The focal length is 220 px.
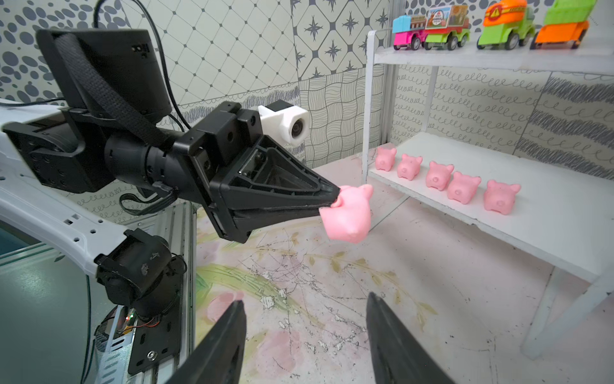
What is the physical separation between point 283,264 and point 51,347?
410 mm

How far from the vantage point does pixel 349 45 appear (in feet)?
2.093

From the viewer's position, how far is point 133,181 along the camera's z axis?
7.15 inches

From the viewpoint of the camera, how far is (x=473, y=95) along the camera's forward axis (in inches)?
20.85

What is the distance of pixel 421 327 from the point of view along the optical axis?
0.333 meters

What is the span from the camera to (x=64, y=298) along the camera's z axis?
435mm

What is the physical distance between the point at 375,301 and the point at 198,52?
23.37 inches

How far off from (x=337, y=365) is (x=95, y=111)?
381 millimetres

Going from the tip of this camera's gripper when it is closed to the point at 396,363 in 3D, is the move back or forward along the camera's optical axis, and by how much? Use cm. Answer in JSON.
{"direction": "back", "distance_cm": 2.7}

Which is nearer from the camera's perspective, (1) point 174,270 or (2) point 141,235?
(2) point 141,235

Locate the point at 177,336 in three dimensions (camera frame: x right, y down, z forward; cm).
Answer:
(-20.9, 22.8, 35.3)

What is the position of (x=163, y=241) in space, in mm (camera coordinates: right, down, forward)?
(-238, 85, 364)

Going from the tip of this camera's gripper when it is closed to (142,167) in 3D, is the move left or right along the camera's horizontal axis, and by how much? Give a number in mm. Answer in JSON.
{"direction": "left", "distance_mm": 131}

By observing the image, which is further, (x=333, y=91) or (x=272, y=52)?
(x=333, y=91)

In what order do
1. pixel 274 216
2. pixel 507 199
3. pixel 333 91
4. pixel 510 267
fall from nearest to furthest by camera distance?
1. pixel 274 216
2. pixel 507 199
3. pixel 510 267
4. pixel 333 91

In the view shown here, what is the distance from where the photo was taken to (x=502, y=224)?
10.35 inches

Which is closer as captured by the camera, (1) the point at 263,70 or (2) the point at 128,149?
(2) the point at 128,149

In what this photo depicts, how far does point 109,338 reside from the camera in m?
0.363

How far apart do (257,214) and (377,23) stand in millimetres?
723

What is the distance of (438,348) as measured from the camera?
0.310 meters

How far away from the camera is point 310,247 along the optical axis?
475mm

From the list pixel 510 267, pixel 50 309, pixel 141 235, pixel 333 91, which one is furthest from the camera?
pixel 333 91

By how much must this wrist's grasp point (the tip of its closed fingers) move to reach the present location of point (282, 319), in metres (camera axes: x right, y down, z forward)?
(-0.037, 0.158, 0.270)

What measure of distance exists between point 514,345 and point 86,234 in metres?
0.626

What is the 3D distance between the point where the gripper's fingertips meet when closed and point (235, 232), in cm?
10.2

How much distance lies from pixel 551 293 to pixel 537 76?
372 millimetres

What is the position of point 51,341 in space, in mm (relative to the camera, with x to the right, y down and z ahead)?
(-439, 249, 374)
